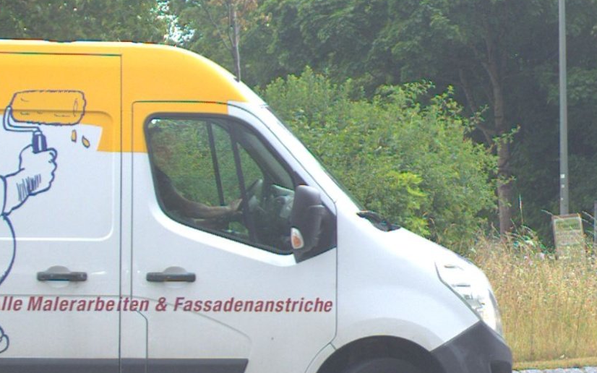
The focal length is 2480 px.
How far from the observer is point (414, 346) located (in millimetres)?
13599

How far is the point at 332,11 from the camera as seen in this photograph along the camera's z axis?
157 feet

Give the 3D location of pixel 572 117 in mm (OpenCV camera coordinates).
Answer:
(5739, -1437, 51794)

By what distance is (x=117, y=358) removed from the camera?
44.1ft

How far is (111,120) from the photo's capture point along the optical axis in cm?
1355

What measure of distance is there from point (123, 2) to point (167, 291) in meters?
8.01

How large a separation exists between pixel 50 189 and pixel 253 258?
115cm

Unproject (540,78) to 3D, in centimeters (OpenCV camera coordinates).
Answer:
(510, -226, 5201)

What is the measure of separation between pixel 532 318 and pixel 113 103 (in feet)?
22.8

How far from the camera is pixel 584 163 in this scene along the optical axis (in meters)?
52.6

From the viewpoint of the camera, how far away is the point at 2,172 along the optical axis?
529 inches

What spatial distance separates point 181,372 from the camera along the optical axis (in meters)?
13.5

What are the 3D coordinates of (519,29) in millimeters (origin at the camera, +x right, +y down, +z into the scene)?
(4315, -3057, 48439)

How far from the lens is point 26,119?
13.5 m

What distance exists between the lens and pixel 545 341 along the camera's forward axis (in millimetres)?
18839
